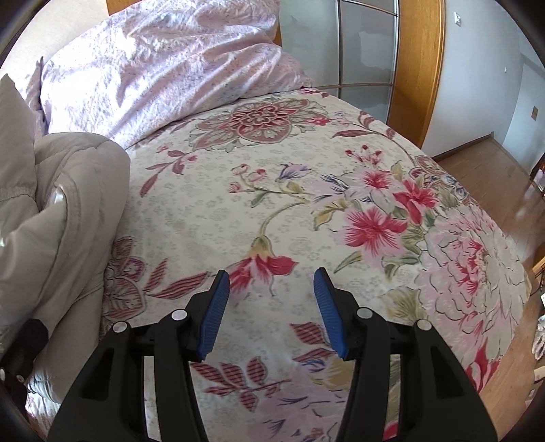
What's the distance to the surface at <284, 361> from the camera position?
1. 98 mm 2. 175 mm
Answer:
1.
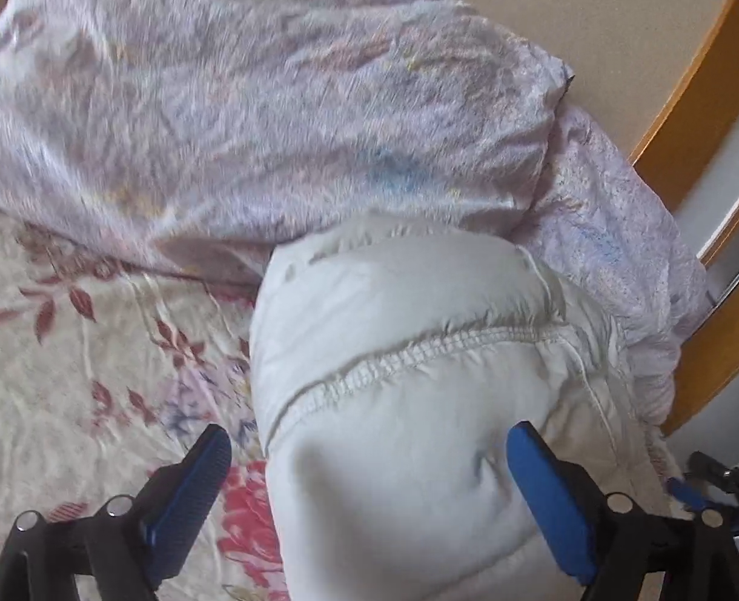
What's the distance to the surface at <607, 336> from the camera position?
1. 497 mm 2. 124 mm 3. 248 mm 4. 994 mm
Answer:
3.
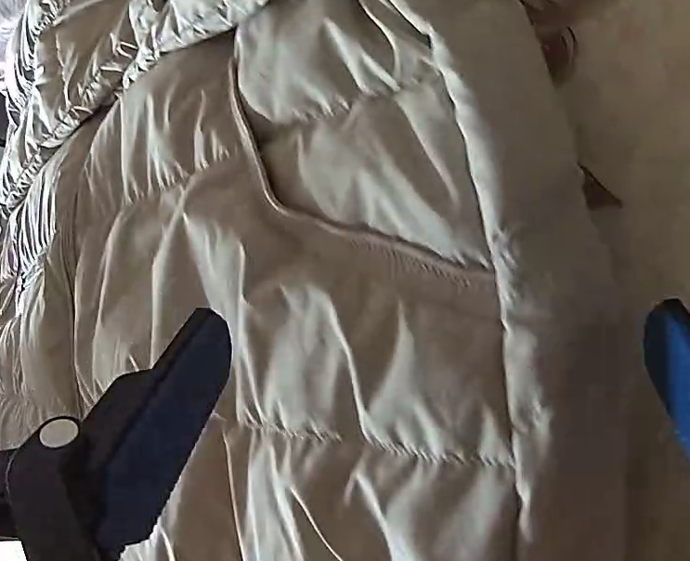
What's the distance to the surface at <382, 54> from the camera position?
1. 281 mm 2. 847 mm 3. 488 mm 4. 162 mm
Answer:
4.
